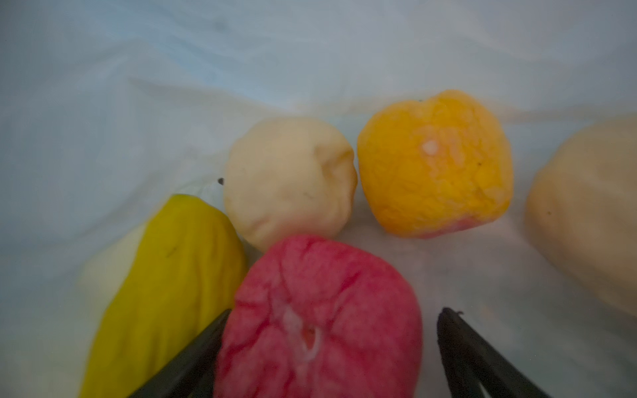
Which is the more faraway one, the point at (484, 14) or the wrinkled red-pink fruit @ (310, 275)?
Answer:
point at (484, 14)
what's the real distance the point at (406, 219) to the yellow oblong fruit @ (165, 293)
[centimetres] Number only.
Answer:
10.4
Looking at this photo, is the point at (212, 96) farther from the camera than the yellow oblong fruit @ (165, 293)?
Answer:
yes
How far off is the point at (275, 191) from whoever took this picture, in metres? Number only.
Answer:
0.095
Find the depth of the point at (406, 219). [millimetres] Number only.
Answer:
92
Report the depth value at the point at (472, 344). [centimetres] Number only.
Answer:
7.2
